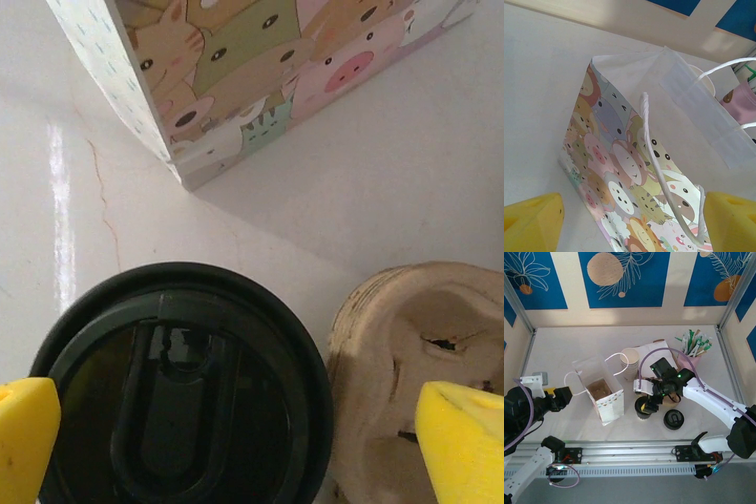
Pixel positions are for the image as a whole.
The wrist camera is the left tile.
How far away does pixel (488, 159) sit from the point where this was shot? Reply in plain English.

The camera is 24.4 centimetres from pixel (488, 159).

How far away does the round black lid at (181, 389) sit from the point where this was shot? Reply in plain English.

The camera is 10.5 centimetres from the round black lid at (181, 389).

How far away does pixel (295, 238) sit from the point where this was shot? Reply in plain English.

The camera is 23.3 centimetres from pixel (295, 238).

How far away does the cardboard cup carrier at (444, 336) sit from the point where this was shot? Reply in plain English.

The camera is 18.8 centimetres from the cardboard cup carrier at (444, 336).

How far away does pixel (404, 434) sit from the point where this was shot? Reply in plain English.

The camera is 19.0 centimetres from pixel (404, 434).

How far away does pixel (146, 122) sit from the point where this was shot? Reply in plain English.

The camera is 14.8 centimetres from pixel (146, 122).

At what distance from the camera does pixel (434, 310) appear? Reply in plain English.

Around 17.3 centimetres.

